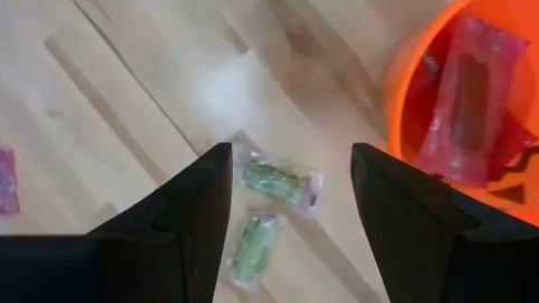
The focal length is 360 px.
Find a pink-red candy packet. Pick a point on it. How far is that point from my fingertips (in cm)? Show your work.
Where the fingertips would meet: at (301, 164), depth ≈ 10.9 cm
Pink-red candy packet: at (486, 51), depth ≈ 24.5 cm
Ahead = object depth − fingertip depth = 24.5 − 10.9 = 13.6 cm
Right of the fingertips ≈ 13.9 cm
Down from the fingertips ≈ -5.4 cm
Distance = √(ahead² + right² + down²) = √(13.6² + 13.9² + (-5.4)²) = 20.2 cm
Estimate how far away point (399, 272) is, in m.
0.080
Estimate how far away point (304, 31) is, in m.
0.271
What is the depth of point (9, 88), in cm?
30.2
